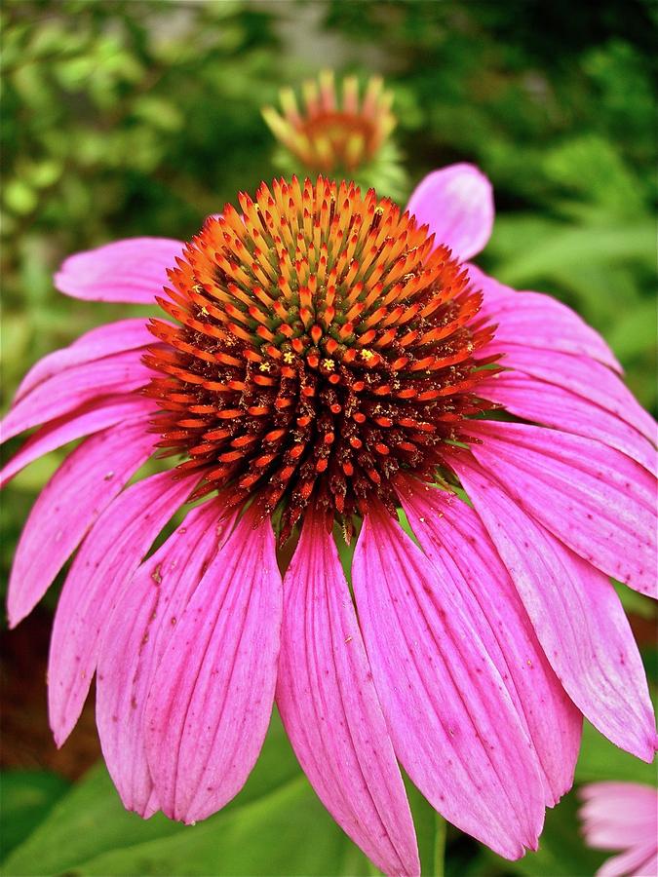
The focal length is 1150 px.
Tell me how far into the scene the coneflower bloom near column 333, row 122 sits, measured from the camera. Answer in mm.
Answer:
Roughly 207 mm
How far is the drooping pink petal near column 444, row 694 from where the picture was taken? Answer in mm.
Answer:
Roughly 111 mm
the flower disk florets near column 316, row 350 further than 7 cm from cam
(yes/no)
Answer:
Yes
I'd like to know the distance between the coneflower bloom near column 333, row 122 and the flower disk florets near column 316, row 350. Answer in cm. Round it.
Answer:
Roughly 10 cm
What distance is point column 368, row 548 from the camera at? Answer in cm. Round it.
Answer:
Roughly 12 cm
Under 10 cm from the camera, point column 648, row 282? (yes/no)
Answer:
No
